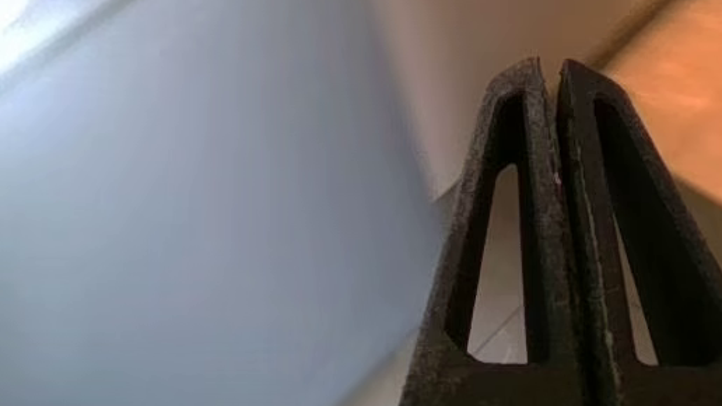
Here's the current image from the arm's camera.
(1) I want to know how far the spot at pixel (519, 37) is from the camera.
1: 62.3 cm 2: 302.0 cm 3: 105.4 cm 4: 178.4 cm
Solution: 3
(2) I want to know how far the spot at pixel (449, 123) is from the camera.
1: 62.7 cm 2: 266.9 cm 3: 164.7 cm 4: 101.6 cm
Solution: 4
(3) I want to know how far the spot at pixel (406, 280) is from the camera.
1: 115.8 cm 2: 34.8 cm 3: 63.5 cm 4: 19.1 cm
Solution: 1
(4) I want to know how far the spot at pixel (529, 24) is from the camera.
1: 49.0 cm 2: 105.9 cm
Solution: 2
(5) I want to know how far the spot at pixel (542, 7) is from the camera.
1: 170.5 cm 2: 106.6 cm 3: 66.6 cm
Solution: 2
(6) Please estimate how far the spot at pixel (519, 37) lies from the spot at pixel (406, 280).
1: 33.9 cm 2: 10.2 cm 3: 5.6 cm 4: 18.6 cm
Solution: 1
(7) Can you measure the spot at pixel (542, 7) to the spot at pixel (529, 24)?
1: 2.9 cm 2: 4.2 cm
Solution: 1
